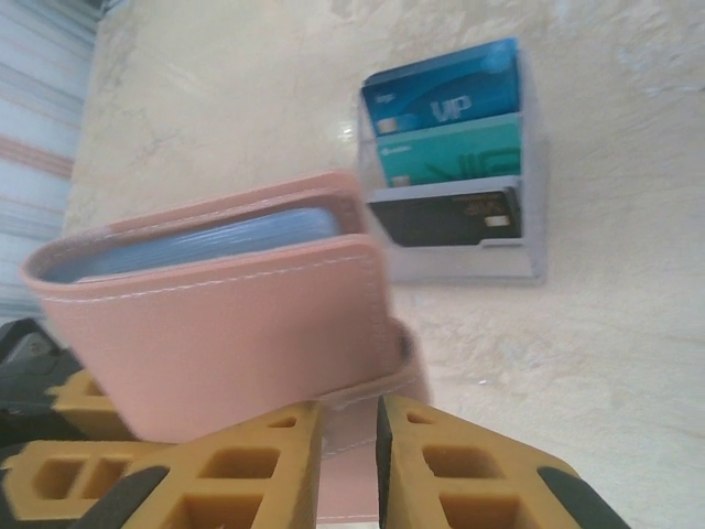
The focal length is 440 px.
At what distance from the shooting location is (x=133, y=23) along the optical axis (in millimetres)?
613

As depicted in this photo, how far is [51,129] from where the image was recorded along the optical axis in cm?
66.5

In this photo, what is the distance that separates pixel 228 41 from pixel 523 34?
1.072 feet

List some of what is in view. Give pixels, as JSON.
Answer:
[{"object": "clear stand", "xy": [463, 262]}]

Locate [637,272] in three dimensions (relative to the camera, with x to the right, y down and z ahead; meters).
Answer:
(0.156, 0.006, 0.234)

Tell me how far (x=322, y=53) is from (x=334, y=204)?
35.0 cm

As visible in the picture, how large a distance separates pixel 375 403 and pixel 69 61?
0.818 m

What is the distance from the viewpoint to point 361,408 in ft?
0.338

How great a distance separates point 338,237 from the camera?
8.0 centimetres

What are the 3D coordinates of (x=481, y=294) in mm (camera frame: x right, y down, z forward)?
(84, 21, 277)

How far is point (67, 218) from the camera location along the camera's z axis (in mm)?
613

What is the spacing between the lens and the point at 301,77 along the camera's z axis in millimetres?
405

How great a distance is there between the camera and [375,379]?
9.9cm

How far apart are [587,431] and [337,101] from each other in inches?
11.95

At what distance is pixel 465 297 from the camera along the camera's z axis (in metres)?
0.283

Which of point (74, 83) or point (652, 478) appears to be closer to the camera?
point (652, 478)

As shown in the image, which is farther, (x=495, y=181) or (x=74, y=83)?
(x=74, y=83)

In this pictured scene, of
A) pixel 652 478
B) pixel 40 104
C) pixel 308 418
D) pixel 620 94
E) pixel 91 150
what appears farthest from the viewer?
pixel 40 104
